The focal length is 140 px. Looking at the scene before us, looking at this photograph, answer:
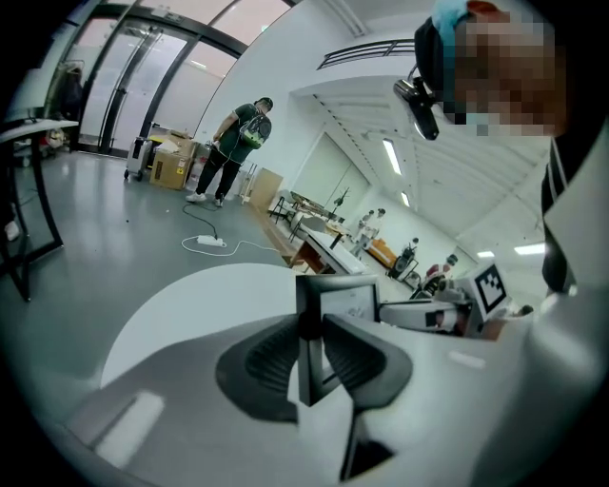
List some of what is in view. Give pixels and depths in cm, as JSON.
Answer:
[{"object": "power strip", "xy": [211, 241], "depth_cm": 117.6}]

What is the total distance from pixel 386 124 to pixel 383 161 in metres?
1.733

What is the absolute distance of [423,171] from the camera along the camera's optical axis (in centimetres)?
258.1

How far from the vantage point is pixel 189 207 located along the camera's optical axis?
4.705ft

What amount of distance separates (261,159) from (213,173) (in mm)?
1410

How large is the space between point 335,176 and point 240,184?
3038 millimetres

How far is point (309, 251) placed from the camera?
1.583 metres

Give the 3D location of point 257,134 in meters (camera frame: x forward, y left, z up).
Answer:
(1.455, 0.643, 1.352)

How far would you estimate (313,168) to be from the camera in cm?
368.6

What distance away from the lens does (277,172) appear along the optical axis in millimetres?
3061

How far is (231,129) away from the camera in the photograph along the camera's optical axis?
4.395 feet

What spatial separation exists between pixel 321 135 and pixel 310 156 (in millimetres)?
589

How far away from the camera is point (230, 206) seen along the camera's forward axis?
2.058 meters

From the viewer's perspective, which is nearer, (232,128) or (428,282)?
(232,128)

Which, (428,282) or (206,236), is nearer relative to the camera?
(206,236)

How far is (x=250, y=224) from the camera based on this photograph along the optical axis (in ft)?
6.249

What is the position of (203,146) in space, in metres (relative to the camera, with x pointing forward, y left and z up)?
(1.713, 1.705, 1.574)

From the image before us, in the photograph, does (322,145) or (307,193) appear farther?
(307,193)
